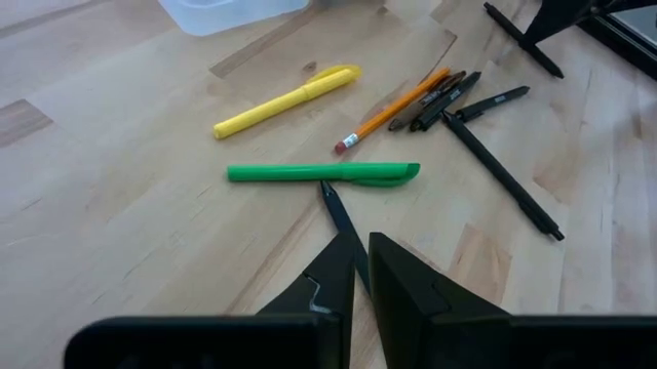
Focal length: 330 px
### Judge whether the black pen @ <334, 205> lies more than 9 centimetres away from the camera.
yes

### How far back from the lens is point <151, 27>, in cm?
24 centimetres

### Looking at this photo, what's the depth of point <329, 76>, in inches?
10 inches

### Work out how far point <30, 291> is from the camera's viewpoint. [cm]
15 centimetres

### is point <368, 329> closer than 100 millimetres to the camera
no

